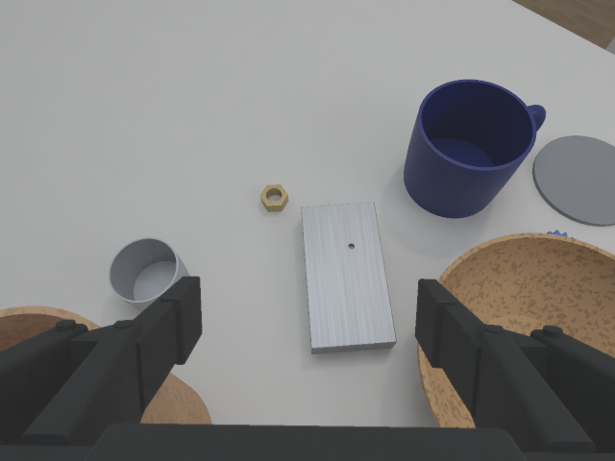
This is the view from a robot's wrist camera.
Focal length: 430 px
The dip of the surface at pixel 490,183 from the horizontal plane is 89 deg.
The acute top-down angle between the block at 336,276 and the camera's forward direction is 1 deg.
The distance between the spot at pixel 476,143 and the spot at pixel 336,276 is 16.8 cm.
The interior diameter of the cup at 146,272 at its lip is 4.4 cm.
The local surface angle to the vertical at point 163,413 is 2 deg.
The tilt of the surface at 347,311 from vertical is 90 deg.
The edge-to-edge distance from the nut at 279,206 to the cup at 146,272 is 7.6 cm.
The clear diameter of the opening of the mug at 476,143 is 7.4 cm.
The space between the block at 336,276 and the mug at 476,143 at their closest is 3.5 cm.
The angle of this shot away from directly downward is 26 deg.
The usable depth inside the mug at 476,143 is 6.1 cm.
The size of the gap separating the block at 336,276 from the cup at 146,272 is 8.4 cm.
